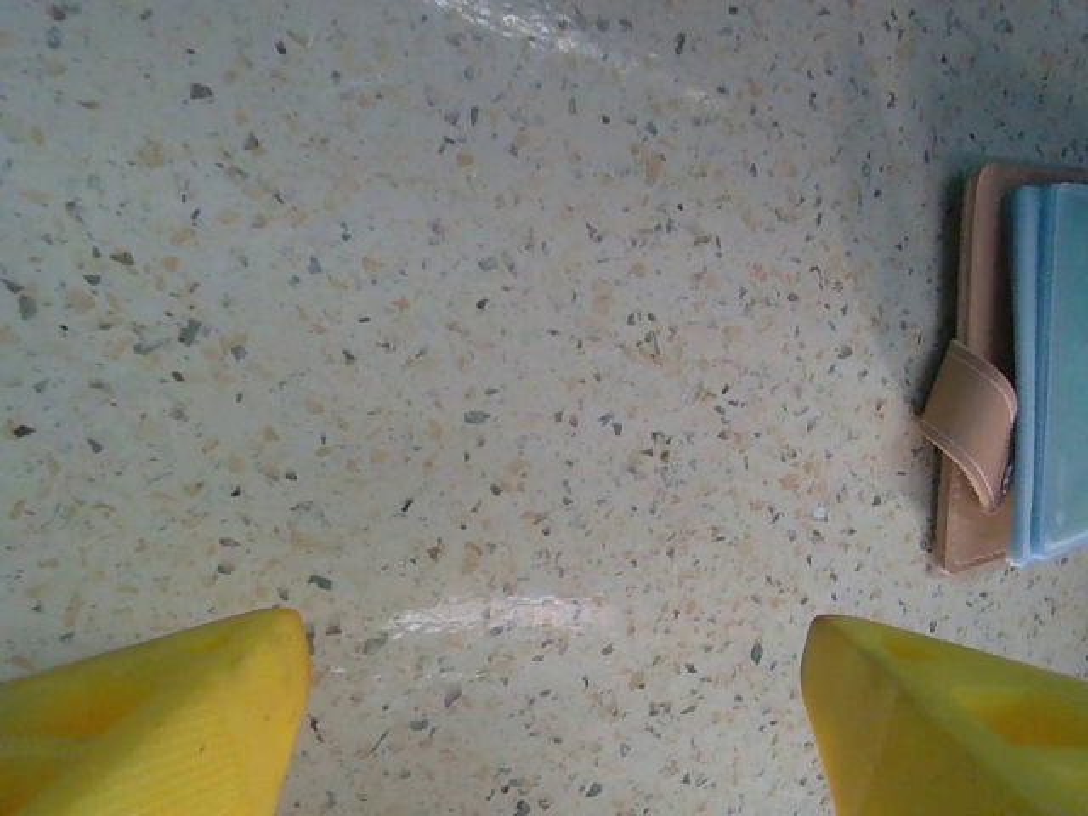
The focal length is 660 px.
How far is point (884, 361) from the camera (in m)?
0.160
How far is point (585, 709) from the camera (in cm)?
13.6
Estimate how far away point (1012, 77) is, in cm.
16.8
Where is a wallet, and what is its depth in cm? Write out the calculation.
Pixel: (969, 417)
Edges: (953, 572), (1028, 166)
Size in pixels = sqrt((1028 - 953)**2 + (572 - 166)**2) = 413 px
Actual size ~ 10.7 cm
Depth = focal length * actual size / size in pixels = 660 * 10.7 / 413 = 17.1 cm
